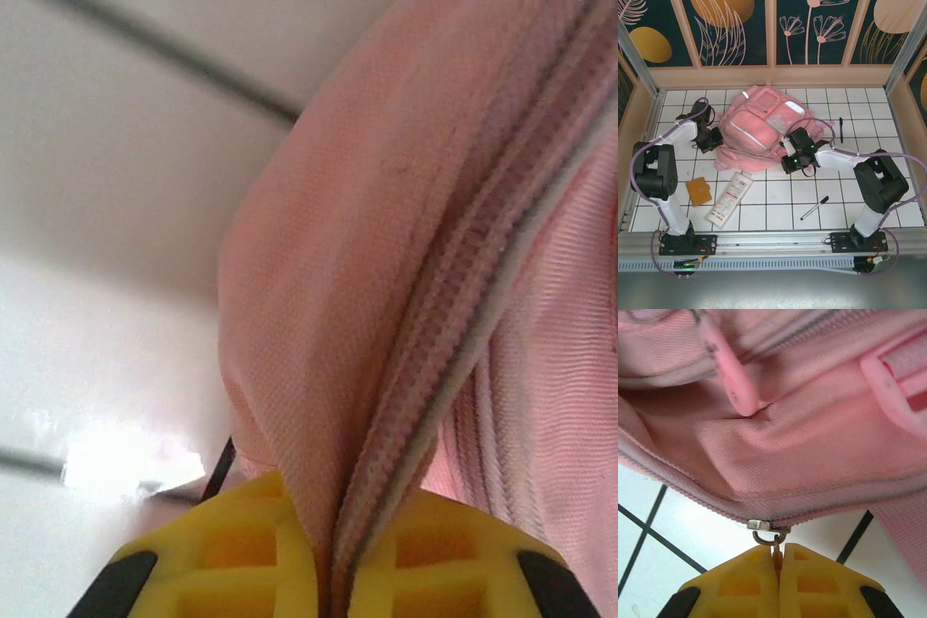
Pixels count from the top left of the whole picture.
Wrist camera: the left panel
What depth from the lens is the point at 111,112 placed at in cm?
10.5

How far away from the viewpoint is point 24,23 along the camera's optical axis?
0.10 metres

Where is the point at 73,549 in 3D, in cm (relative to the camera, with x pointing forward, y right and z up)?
(13.3, -6.2, -6.3)

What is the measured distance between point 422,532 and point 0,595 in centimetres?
12.2

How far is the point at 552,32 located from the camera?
0.216 feet

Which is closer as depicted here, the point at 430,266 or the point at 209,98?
the point at 430,266

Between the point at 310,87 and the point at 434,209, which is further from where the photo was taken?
the point at 310,87

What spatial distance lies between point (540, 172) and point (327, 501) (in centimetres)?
5.3

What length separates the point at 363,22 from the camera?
0.368 feet

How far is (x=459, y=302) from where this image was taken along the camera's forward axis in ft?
0.22

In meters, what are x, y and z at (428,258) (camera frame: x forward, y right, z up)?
(0.069, 0.016, 0.007)

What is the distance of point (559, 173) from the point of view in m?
0.07

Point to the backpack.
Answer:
(327, 257)

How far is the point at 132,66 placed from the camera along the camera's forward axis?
10.3 cm

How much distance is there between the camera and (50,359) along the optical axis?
0.12m

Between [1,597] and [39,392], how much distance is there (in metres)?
0.06

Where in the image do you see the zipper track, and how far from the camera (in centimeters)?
(456,322), 6.8 centimeters

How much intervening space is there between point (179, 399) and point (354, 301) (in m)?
0.07
